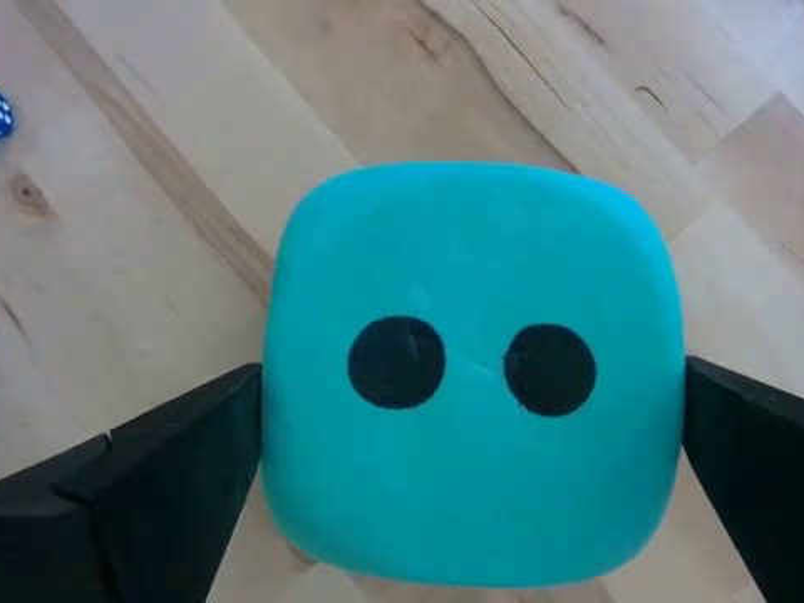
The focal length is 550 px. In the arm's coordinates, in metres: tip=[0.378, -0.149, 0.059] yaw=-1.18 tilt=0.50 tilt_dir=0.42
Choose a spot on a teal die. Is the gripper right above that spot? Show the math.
Teal die: at (473, 362)
Where the gripper would land: (483, 391)
Offset right in the picture ~ -0.002 m
Offset up in the picture ~ 0.005 m
Picture right, in the arm's axes = (cos(yaw), sin(yaw)) = (cos(-1.18), sin(-1.18)) = (0.381, -0.925)
Picture up, in the arm's axes = (-sin(yaw), cos(yaw)) = (0.925, 0.381)
Move = offset right * picture right + offset up * picture up = -0.002 * (0.381, -0.925) + 0.005 * (0.925, 0.381) = (0.004, 0.004) m
Goal = tip + move = (0.378, -0.149) + (0.004, 0.004) = (0.382, -0.145) m
Length of the move = sqrt(0.004**2 + 0.004**2) = 0.006 m
Lined up (within 0.02 m)? 0.006 < 0.02, so yes
